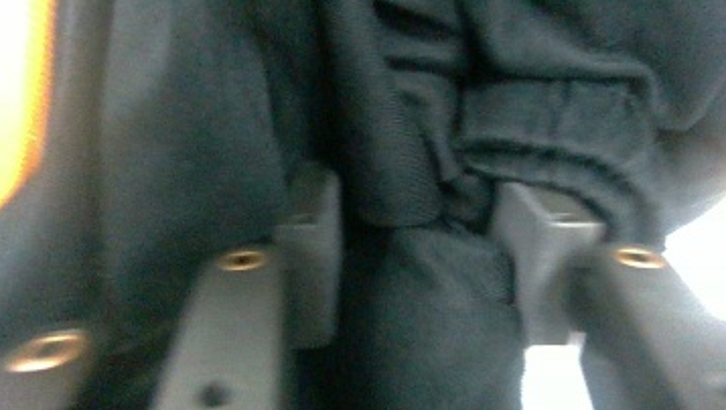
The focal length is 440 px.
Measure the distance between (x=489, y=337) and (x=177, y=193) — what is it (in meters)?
0.063

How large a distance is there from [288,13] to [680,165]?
0.101 metres

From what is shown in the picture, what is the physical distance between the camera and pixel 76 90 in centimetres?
8.0

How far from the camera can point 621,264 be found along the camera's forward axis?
67mm

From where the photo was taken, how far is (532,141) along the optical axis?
87 mm

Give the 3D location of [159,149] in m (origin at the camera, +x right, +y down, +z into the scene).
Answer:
(-0.035, -0.010, 0.077)

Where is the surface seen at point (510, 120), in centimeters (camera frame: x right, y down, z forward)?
(3.1, -1.8, 9.0)

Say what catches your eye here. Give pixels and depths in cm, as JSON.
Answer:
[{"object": "dark garment", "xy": [528, 82], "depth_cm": 9.1}]

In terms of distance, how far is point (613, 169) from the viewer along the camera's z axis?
0.090 metres

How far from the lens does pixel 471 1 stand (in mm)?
90

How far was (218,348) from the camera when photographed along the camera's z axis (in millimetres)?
54

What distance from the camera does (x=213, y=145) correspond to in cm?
8.0

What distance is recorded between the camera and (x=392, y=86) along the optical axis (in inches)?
3.49

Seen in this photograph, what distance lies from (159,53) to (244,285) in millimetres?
41

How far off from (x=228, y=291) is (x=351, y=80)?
0.152 ft
